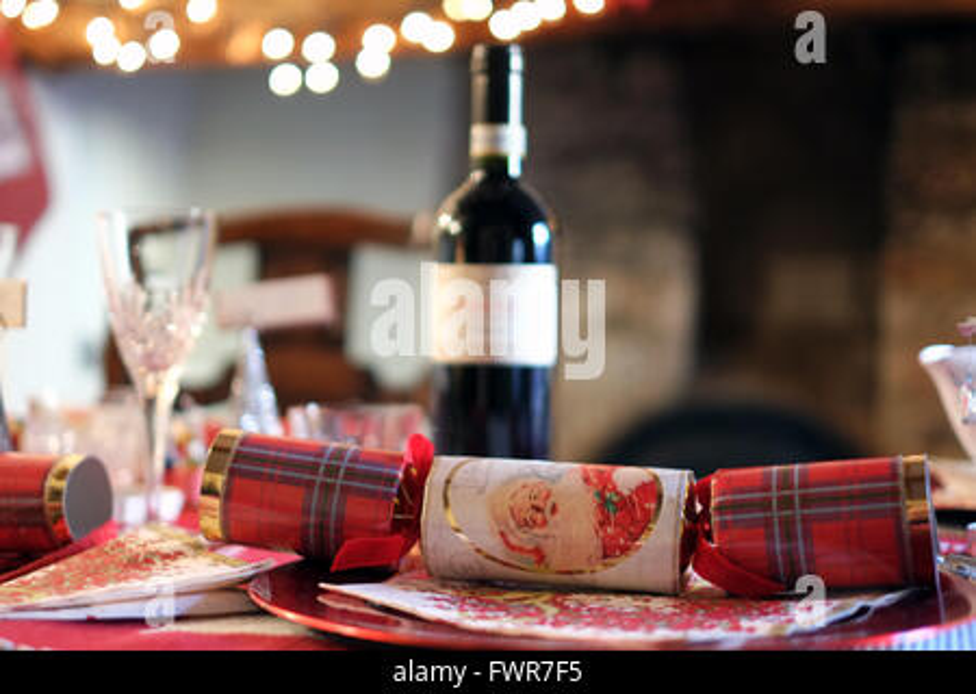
Input: Could you tell me the width of the dark glass wine bottle at <493, 259> in cm? No need to be exact. Use a full sentence.
Output: The dark glass wine bottle at <493, 259> has a width of 7cm.
Input: How long is the dark glass wine bottle at <493, 259> in actual size in cm? No need to be exact. Use a full sentence.
Output: The maximum extent of the dark glass wine bottle at <493, 259> is roughly 25cm.
Input: Would you say the crystal wine glass at <157, 309> or the tartan christmas cracker at <578, 517> is farther from the camera? Use a full sentence.
Output: Ranking the crystal wine glass at <157, 309> and the tartan christmas cracker at <578, 517> by depth, the farther comes out as the crystal wine glass.
Input: Which is the bigger of the two objects in reality, the napkin at <606, 612> or the tartan christmas cracker at <578, 517>? Use a full sentence.
Output: Size-wise, of the napkin at <606, 612> and the tartan christmas cracker at <578, 517>, the bigger one is the tartan christmas cracker.
Input: what length is the crystal wine glass at <157, 309>
Measure in cm. No need to be exact. Use a full sentence.
Output: At full length, the crystal wine glass at <157, 309> measures close to 19cm.
